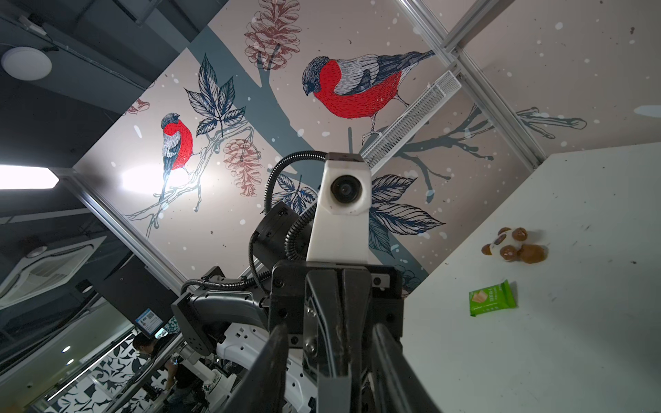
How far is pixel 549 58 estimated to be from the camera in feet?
1.673

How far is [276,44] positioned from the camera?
67.5 cm

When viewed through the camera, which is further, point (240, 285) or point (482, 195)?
point (482, 195)

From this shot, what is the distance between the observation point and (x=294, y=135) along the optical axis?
69.8 centimetres

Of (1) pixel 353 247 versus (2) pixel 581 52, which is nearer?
(1) pixel 353 247

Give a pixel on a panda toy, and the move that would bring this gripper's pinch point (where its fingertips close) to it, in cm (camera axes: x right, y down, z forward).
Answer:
[513,246], offset (37.9, 3.4, 38.3)

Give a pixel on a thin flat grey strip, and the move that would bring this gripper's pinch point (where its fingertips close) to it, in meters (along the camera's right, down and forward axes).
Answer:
(336, 393), offset (0.003, 0.017, -0.007)

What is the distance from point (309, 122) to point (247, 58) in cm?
24.7

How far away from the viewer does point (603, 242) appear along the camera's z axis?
1.264 ft

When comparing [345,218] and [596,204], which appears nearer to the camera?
[345,218]

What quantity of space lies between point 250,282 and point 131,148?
62.7cm

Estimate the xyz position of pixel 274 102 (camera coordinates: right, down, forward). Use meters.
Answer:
(-0.164, -0.278, 0.688)

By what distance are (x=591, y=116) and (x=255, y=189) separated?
847mm

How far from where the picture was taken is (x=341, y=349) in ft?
0.346

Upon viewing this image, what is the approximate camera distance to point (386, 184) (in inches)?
28.34

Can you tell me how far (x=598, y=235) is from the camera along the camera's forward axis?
39.8cm

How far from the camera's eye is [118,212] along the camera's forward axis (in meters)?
0.693

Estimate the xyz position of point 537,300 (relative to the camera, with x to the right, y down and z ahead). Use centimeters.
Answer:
(35.6, 15.6, 39.6)

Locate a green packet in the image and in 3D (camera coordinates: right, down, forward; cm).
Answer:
(492, 298), at (31.1, 17.1, 44.2)

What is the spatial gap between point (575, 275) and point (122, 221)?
42.20 inches
